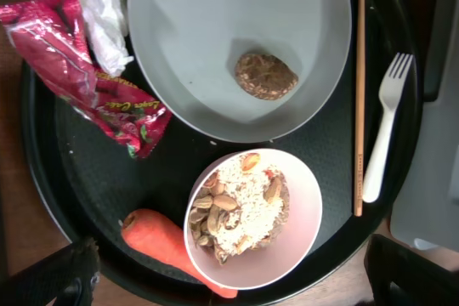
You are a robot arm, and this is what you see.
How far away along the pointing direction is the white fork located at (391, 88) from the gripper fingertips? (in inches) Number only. 8.7
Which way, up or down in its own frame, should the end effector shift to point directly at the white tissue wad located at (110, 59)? up
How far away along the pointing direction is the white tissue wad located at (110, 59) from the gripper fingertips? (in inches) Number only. 4.0
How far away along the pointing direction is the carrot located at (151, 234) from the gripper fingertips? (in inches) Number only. 3.5
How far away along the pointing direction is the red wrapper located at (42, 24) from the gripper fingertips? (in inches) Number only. 4.0
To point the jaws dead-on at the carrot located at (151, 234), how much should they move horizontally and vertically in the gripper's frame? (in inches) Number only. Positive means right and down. [-2.5, 3.0]
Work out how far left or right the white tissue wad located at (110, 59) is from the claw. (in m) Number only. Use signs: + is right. -0.075
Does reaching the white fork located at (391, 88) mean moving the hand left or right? right
